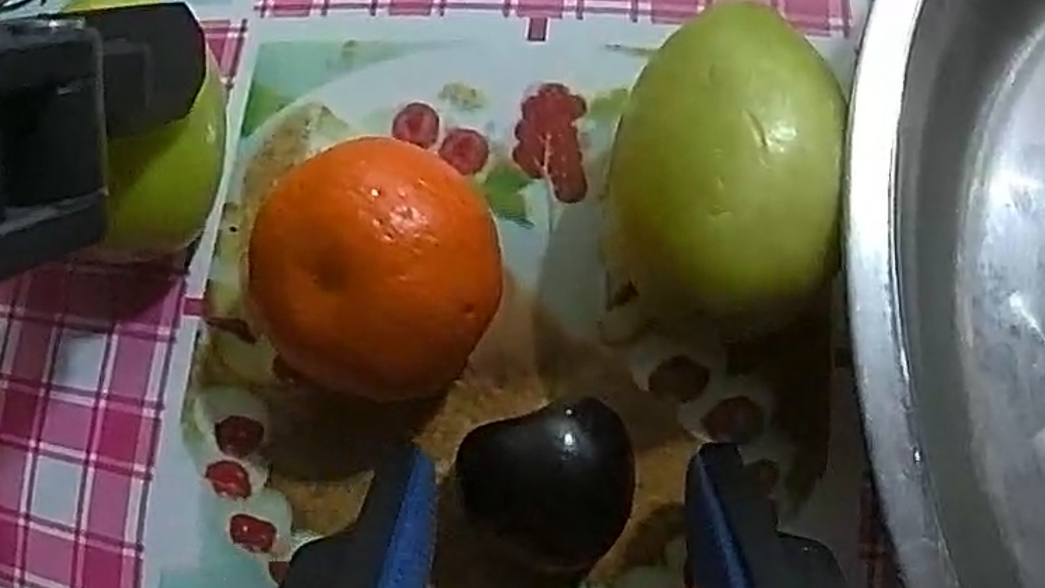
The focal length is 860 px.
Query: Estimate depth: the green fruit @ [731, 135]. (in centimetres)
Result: about 11 centimetres
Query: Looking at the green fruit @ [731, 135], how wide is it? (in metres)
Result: about 0.03 metres
